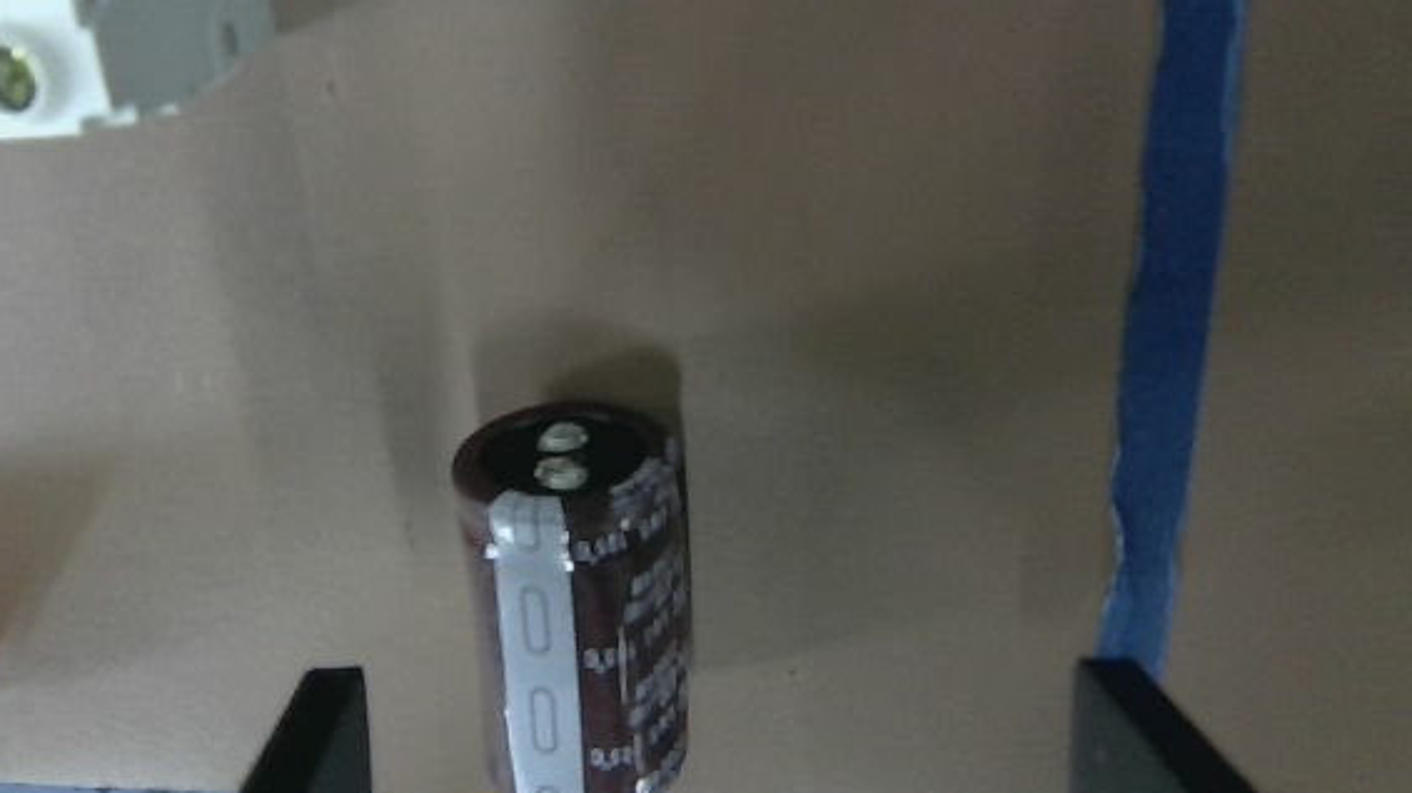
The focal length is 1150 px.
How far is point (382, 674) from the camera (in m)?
0.19
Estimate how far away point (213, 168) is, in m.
0.16
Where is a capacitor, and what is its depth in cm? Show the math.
Position in the image: (572, 497)
Edge pixels: (480, 624), (689, 600)
Span in the image = sqrt((689 - 480)^2 + (624 - 600)^2) = 210 px
Physical span ≈ 2.9 cm
Distance from the camera = focal length * physical span / span in the image = 1150 * 2.9 / 210 = 15.9 cm
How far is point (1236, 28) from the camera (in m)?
0.14
